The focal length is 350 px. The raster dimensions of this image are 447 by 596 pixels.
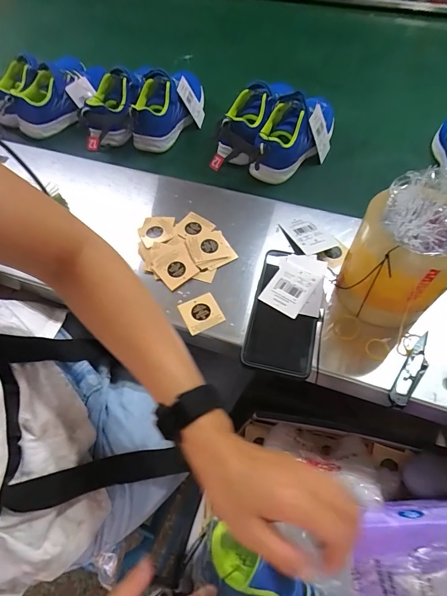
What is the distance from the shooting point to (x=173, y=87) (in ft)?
1.96

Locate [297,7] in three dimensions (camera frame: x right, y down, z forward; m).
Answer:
(0.181, -0.709, 0.850)

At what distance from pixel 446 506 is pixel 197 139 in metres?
0.63

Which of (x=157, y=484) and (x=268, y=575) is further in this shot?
(x=157, y=484)

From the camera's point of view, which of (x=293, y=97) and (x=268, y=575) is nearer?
(x=268, y=575)

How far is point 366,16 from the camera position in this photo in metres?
0.84

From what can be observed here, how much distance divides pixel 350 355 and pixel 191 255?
227 mm

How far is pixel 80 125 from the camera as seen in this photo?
0.60 meters

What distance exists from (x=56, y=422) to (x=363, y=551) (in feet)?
1.08

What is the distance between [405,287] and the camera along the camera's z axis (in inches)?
13.17

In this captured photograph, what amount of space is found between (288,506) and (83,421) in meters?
0.23

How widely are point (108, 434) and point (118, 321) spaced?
0.19 meters

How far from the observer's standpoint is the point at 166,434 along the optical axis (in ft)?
0.94

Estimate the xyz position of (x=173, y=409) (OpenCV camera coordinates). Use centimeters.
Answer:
(-4.0, 9.0, 28.0)

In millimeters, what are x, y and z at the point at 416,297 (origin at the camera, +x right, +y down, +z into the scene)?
(190, 0, 342)

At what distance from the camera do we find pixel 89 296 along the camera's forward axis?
28.5cm

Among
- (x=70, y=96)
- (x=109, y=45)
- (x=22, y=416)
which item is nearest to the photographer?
(x=22, y=416)

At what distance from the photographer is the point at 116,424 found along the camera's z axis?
41.5 cm

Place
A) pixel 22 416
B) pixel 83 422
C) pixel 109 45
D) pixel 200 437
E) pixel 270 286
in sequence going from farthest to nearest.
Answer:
1. pixel 109 45
2. pixel 270 286
3. pixel 83 422
4. pixel 22 416
5. pixel 200 437

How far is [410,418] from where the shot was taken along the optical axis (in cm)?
45.0

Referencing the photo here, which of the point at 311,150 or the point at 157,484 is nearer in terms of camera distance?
the point at 157,484

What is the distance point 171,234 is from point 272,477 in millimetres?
324

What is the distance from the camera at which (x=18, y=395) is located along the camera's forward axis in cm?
33.5
